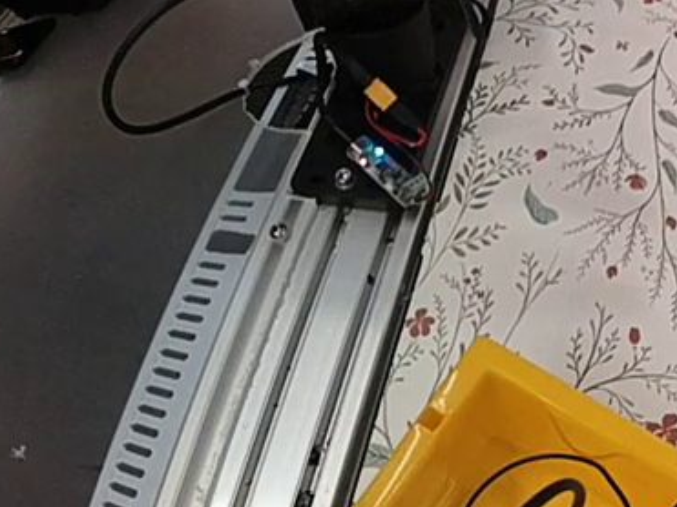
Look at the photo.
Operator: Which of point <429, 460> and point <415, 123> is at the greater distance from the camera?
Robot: Point <415, 123>
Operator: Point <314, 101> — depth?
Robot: About 40.6 cm
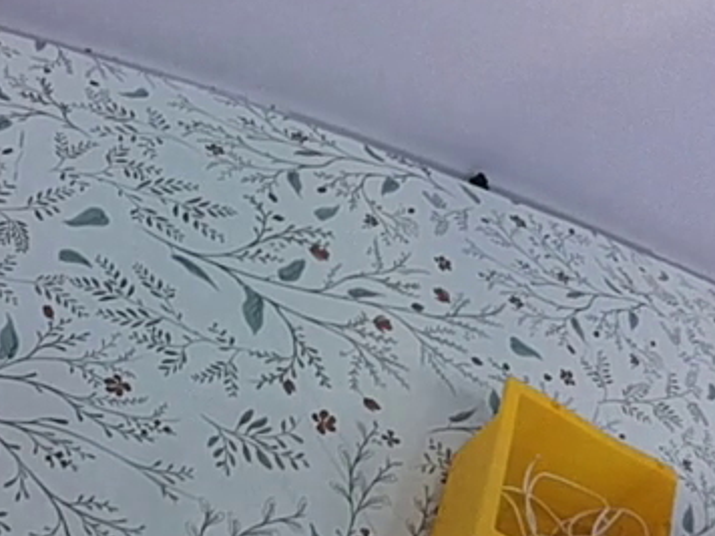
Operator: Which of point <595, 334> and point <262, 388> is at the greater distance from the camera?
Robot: Point <595, 334>
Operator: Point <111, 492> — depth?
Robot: About 32.3 cm
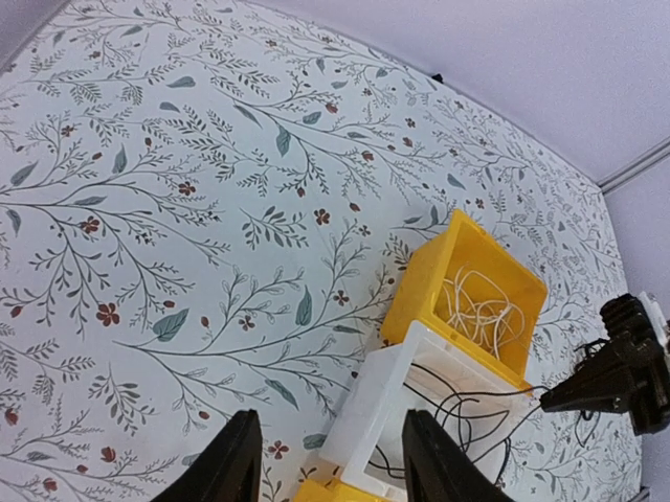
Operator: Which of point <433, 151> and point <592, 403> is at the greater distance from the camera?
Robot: Point <433, 151>
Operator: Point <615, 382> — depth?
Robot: About 18.9 cm
